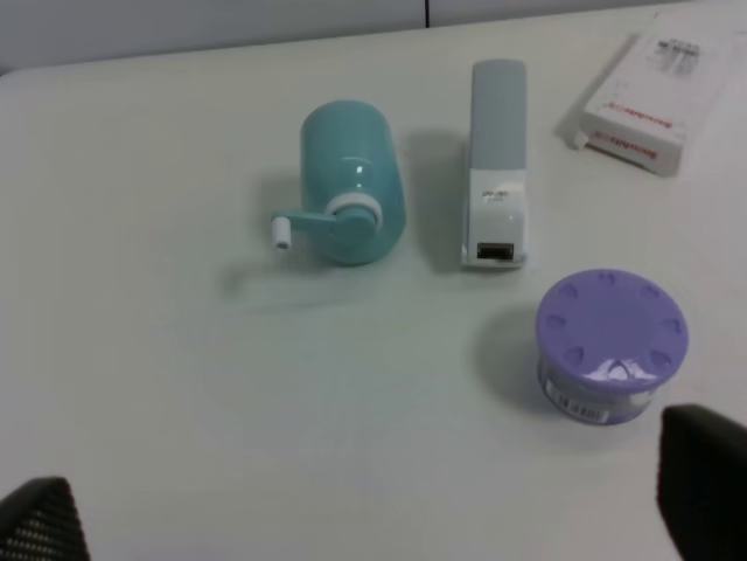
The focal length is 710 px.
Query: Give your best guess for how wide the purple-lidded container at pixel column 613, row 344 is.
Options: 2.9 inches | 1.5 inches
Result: 2.9 inches
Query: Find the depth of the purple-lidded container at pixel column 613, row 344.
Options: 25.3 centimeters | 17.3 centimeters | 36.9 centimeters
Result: 36.9 centimeters
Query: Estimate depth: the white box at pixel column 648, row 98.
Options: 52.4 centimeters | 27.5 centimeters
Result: 52.4 centimeters
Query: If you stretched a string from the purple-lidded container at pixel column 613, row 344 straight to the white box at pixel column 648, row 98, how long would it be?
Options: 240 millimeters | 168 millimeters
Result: 240 millimeters
